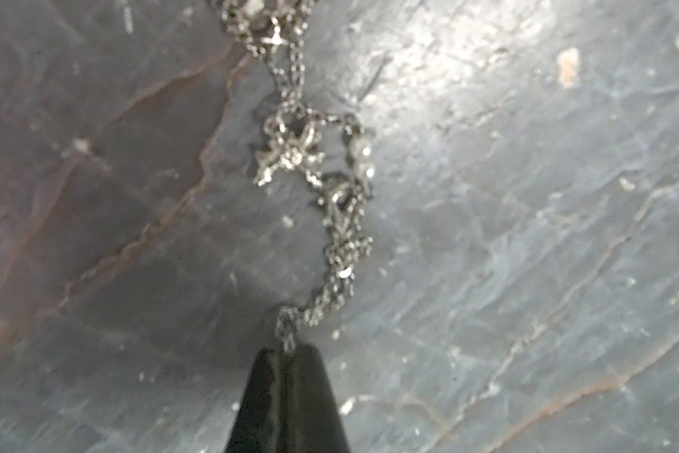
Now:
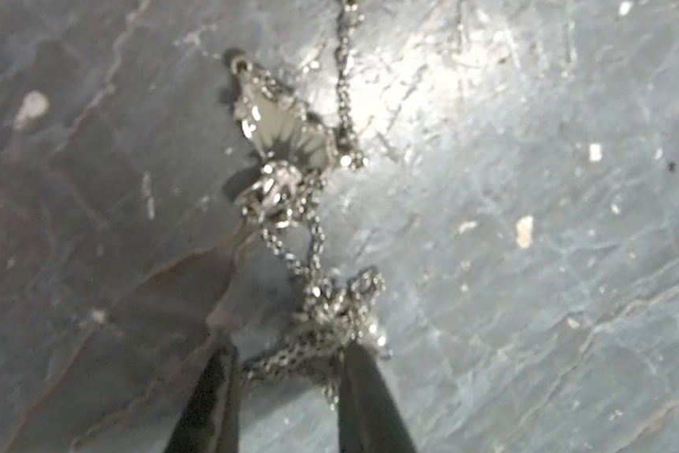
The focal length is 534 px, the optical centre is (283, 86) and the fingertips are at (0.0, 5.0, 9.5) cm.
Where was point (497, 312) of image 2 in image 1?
[535, 166]
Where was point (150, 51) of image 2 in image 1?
out of view
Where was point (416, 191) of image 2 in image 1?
[433, 8]
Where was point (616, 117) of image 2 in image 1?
out of view
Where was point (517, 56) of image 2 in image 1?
out of view
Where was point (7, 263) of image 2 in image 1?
out of view
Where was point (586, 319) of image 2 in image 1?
[643, 181]
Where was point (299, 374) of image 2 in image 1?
[307, 227]
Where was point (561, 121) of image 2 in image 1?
out of view
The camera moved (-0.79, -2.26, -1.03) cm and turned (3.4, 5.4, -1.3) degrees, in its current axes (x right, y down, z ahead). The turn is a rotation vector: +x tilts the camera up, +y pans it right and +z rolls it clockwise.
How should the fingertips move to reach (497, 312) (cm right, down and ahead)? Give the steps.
Same point in image 1: (535, 166)
Lens distortion: small, but non-square pixels can throw off triangulation
Estimated depth ≈ 10.7 cm
Right of the camera ≈ 4.3 cm
Down from the camera ≈ 4.2 cm
Offset = (right, down, depth) − fingertips = (4.3, 4.2, 10.7) − (0.0, 5.0, 9.5) = (4.3, -0.8, 1.2) cm
Is that point where the fingertips would close? maybe
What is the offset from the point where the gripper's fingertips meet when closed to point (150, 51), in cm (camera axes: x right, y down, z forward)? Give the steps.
Same point in image 1: out of view, so can't triangulate
Estimated depth ≈ 7.6 cm
Right of the camera = (x − centre x) × depth ÷ focal length = (150 − 283) × 7.6 ÷ 534 = -1.9 cm
Down from the camera = (y − centre y) × depth ÷ focal length = (51 − 86) × 7.6 ÷ 534 = -0.5 cm
Offset = (right, down, depth) − fingertips = (-1.9, -0.5, 7.6) − (0.0, 5.0, 9.5) = (-1.9, -5.5, -1.9) cm
Is that point where the fingertips would close? no
